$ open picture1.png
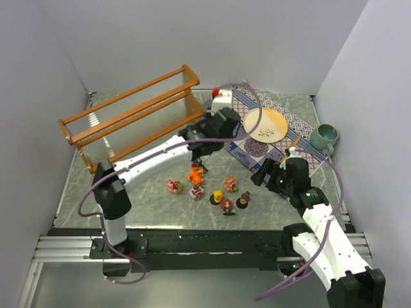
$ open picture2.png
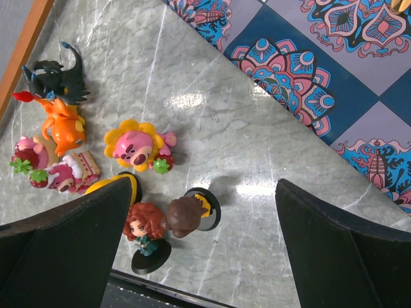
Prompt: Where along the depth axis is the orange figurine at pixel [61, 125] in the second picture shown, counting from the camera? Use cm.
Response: 30.9 centimeters

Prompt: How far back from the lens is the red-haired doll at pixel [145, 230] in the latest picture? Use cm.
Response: 26.7 centimeters

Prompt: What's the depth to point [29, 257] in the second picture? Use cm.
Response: 6.8 centimeters

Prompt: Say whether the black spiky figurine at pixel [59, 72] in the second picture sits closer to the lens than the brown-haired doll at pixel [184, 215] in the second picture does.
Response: no

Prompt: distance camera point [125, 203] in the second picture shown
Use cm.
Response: 14.1 centimeters

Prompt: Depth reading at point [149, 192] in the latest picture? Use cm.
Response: 29.7 centimeters

